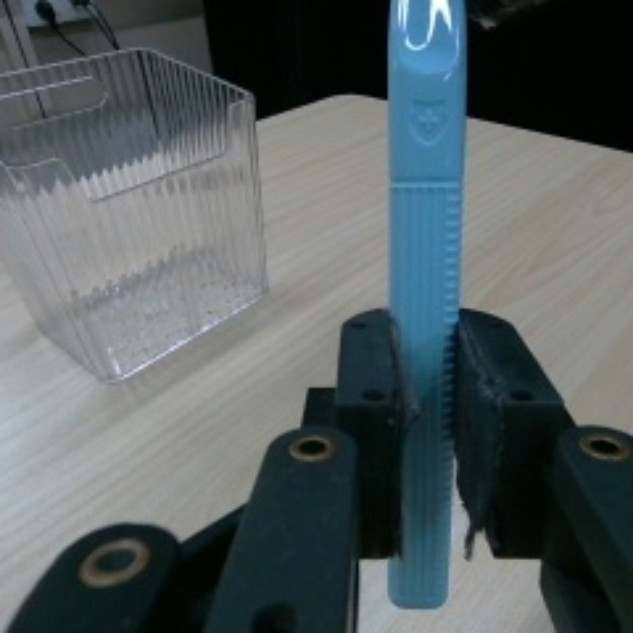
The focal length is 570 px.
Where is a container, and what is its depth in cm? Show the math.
Location: (98, 146)
Edge pixels: (63, 65), (208, 328)
Apparent span = sqrt((208 - 63)^2 + (328 - 65)^2) = 300 px
Real span ≈ 14.1 cm
Distance = focal length * real span / apparent span = 570 * 14.1 / 300 = 26.8 cm
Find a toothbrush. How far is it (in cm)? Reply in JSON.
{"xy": [418, 159], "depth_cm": 7.7}
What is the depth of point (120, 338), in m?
0.25
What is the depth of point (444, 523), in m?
0.09
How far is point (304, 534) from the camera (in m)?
0.05
